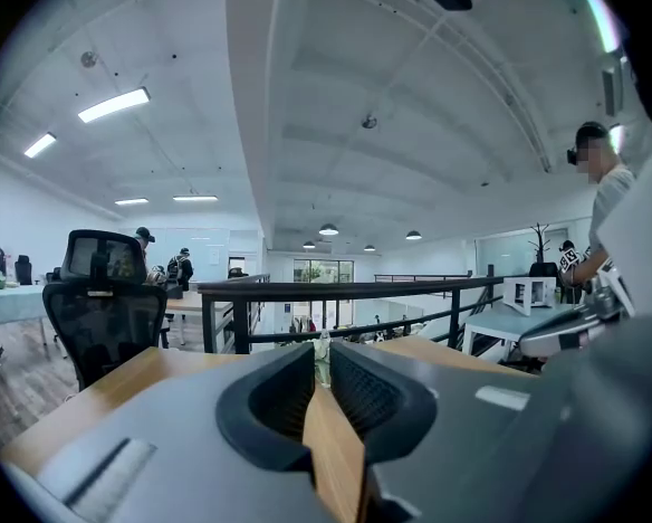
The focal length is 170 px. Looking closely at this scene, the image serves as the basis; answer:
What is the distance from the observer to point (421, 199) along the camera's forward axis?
5.293 m

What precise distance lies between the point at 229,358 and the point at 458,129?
4349mm

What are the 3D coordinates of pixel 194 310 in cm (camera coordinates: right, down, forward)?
(-108.1, 40.0, 115.2)

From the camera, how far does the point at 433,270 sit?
5.707 m

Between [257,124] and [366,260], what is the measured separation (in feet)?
23.867

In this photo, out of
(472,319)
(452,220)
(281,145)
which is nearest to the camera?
(472,319)

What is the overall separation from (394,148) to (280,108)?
2409mm

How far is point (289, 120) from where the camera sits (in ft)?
8.032

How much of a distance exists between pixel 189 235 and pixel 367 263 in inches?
279.85

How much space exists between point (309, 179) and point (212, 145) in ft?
8.424

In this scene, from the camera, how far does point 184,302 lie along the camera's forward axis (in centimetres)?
128.8

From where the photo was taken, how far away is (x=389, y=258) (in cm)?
719.7

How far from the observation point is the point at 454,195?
4719 millimetres

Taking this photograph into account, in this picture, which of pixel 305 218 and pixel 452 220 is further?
pixel 305 218

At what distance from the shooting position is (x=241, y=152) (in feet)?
10.576

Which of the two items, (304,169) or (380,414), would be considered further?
(304,169)

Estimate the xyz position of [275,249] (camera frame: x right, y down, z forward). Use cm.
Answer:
(-212.3, -49.4, 685.5)

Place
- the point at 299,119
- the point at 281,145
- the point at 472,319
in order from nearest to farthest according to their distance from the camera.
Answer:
the point at 472,319 < the point at 299,119 < the point at 281,145

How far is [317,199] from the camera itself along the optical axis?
5.453 meters

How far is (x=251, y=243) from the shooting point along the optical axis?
5.169 metres

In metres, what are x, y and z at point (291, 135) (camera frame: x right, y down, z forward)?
(-0.666, -2.478, 2.837)

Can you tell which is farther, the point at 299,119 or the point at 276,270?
the point at 276,270

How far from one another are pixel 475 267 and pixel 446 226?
189.0 cm
